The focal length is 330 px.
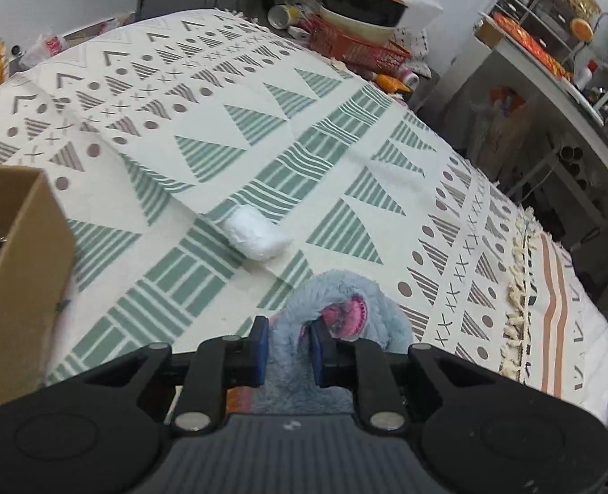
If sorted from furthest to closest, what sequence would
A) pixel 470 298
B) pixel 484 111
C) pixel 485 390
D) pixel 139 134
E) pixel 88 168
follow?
pixel 484 111, pixel 470 298, pixel 139 134, pixel 88 168, pixel 485 390

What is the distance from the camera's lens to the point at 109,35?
15.56 inches

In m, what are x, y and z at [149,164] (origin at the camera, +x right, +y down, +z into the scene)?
(-0.154, -0.082, 0.300)

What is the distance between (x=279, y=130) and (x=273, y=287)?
0.209 metres

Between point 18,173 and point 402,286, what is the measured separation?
1.111 feet

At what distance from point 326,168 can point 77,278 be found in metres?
0.281

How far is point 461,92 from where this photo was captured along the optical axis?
0.818 meters

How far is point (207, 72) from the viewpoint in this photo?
0.402 meters

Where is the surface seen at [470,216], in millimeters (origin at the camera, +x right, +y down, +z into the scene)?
(240, -44, 434)

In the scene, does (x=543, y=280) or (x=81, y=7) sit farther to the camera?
(x=81, y=7)

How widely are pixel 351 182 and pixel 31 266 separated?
0.319 m

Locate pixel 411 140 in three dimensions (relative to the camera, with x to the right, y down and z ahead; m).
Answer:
(0.164, -0.161, 0.468)

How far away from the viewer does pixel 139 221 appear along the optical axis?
26.5cm

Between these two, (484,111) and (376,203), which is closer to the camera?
(376,203)

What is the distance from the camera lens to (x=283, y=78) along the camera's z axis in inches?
17.83

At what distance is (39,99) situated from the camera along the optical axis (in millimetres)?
286

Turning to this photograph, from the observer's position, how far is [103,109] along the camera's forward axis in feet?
1.064

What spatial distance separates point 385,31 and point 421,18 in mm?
182

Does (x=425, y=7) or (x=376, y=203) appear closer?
(x=376, y=203)

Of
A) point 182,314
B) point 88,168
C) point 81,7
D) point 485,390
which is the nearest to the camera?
point 485,390

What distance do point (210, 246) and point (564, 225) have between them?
1.093 m

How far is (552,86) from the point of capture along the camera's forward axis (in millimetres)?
376

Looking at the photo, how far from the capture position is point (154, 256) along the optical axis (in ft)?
0.831
